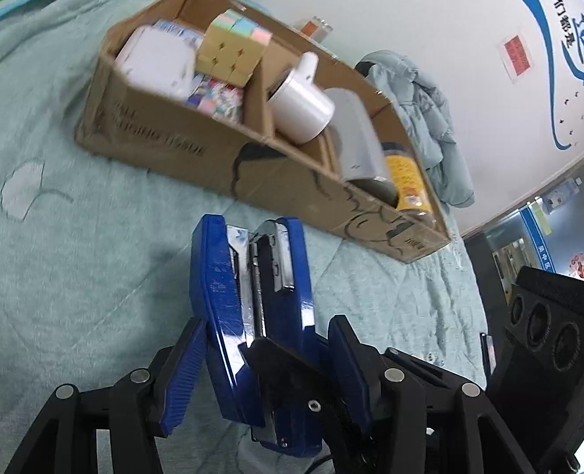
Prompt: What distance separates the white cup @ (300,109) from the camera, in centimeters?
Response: 24.6

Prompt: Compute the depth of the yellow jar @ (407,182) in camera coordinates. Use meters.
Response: 0.322

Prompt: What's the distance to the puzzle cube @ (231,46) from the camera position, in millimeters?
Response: 225

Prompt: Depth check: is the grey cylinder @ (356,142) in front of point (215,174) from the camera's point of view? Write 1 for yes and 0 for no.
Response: 0

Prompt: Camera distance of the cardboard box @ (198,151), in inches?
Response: 7.8

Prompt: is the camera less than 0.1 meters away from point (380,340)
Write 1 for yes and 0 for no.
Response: 0

